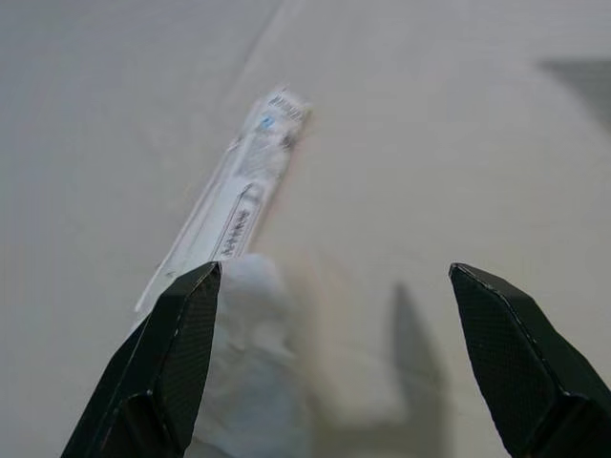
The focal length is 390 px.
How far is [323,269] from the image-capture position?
0.179 meters

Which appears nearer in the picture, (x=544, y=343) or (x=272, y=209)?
(x=544, y=343)

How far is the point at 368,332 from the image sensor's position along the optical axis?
0.159m

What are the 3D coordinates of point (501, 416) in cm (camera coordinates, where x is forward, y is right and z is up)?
(8.0, 4.1, -4.0)

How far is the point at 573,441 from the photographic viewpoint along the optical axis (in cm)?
6.6

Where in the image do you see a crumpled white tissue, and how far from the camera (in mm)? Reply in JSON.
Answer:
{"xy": [250, 377], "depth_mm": 146}

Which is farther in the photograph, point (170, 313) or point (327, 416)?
point (327, 416)

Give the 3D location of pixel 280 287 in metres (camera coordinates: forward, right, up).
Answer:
(0.172, -0.011, -0.028)

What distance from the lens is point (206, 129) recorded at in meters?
0.261

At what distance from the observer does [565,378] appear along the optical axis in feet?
0.215

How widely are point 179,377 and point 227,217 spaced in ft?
0.458

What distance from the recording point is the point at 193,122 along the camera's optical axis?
26.8cm

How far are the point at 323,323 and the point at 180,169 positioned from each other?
137 millimetres

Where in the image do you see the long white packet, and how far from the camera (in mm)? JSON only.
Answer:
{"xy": [234, 204], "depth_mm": 214}

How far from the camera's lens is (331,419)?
0.140 m

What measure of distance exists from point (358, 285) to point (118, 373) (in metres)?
0.118

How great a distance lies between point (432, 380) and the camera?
145 millimetres

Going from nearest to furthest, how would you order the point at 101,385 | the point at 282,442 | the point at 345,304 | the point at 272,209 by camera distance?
the point at 101,385 → the point at 282,442 → the point at 345,304 → the point at 272,209

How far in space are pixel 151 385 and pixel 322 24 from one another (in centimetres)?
34.6
